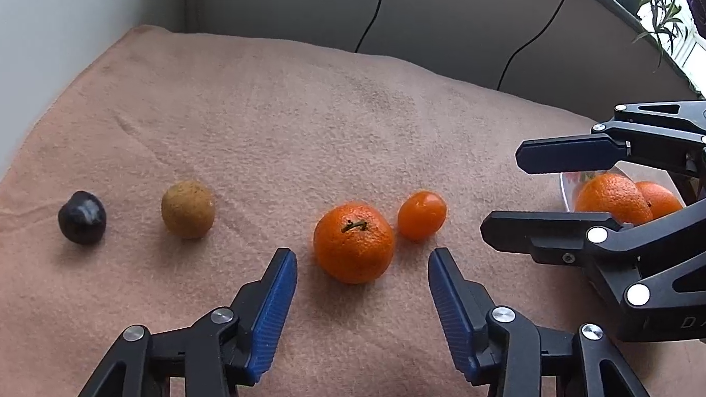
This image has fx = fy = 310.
If the robot picked up the smaller oval orange citrus at (421, 215), it would carry it to the round tan-brown fruit at (188, 209) by moving it to the left in the frame.
With respect to the short stem at (355, 225), the round tan-brown fruit at (188, 209) is positioned to the left in the frame.
